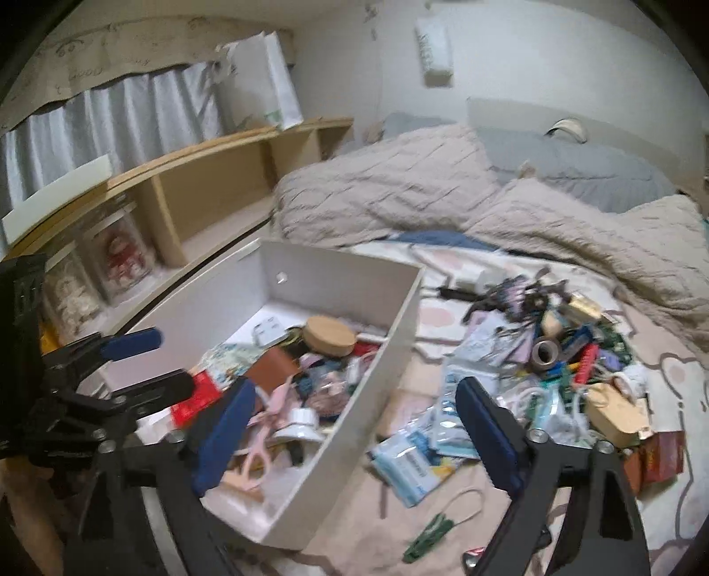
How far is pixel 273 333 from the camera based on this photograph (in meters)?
0.36

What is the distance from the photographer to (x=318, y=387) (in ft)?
0.85

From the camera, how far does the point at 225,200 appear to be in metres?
0.89

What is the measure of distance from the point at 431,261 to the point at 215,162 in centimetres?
84.0

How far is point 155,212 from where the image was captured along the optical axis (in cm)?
49.7

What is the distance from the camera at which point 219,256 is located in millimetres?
666

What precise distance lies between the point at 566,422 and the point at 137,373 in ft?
1.57

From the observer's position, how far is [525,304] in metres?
0.29

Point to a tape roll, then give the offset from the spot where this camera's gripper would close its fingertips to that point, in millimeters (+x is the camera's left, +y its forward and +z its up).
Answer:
[545,352], offset (-222, 137, -19)

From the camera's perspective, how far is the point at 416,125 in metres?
0.78

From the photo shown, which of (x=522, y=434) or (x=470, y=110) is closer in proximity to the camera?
(x=522, y=434)

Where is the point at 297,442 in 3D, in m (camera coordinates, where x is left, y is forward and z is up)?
(0.053, 0.220, -0.123)

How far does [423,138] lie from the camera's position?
69.2cm

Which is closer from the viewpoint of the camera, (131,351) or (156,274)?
(131,351)

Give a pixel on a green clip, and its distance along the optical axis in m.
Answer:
(430, 532), 0.164 m

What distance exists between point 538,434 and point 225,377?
1.013 feet

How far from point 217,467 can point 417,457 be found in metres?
0.19

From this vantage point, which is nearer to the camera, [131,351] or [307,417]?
[131,351]

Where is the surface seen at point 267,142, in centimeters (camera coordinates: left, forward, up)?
(39.4, 100.6, 71.5)
